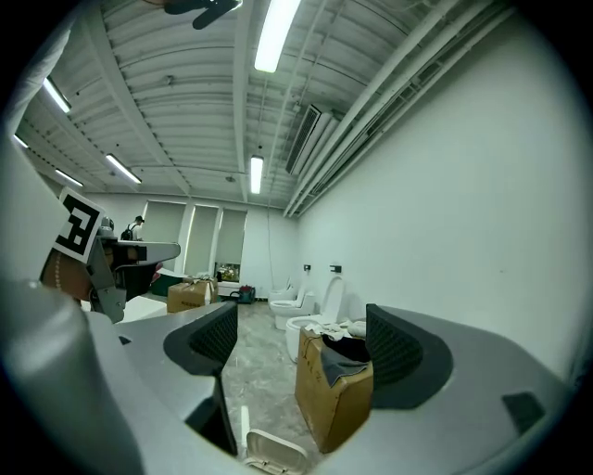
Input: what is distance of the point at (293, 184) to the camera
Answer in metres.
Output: 3.079 m.
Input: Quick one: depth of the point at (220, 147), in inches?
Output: 77.7 in.
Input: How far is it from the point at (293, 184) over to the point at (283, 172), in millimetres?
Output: 464 mm.
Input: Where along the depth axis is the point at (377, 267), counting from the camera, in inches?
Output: 50.7 in.
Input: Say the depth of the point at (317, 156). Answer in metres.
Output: 1.857 m.
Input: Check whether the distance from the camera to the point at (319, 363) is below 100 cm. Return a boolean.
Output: True
